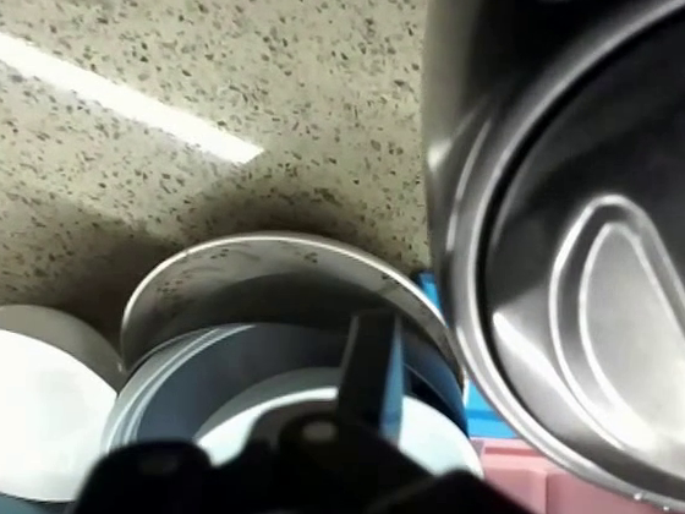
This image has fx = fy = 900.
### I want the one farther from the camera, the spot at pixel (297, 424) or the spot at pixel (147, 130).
the spot at pixel (147, 130)

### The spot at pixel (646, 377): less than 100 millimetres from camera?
no

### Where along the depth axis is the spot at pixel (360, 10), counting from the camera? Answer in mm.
376 millimetres

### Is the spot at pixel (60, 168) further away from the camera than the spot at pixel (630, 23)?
yes

